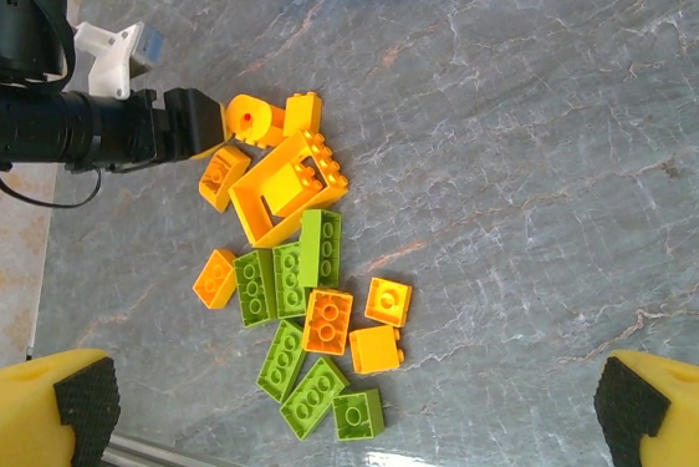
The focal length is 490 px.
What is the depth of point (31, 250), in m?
0.740
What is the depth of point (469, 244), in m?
0.364
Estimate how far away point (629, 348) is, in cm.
29.9
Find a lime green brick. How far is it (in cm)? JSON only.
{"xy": [320, 237], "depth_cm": 39.9}
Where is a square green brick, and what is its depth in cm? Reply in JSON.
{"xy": [254, 267], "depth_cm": 44.2}
